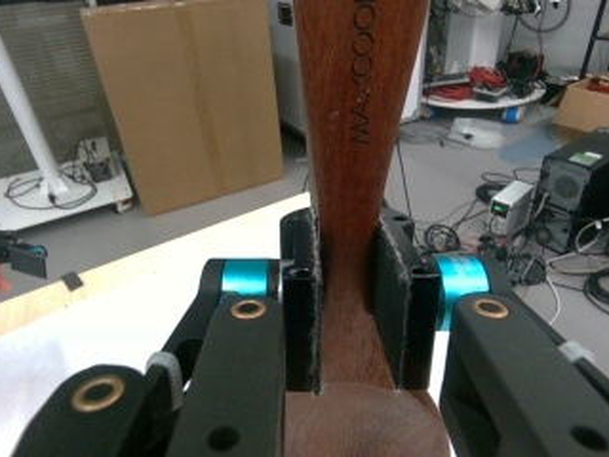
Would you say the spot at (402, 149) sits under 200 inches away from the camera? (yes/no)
Yes
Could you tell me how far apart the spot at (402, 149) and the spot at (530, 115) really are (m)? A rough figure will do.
1.08 metres
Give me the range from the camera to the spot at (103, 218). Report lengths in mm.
2110 millimetres
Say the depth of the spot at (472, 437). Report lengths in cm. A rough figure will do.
7 centimetres
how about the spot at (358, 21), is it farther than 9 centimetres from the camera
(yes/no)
No
